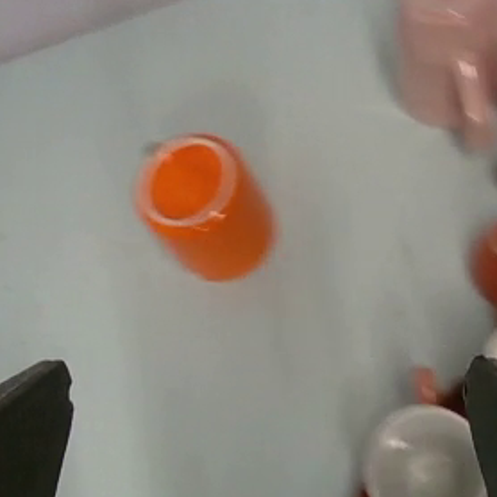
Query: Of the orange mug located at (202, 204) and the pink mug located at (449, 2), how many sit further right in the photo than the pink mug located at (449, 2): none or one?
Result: none
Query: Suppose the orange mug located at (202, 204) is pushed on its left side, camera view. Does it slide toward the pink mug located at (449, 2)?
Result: yes
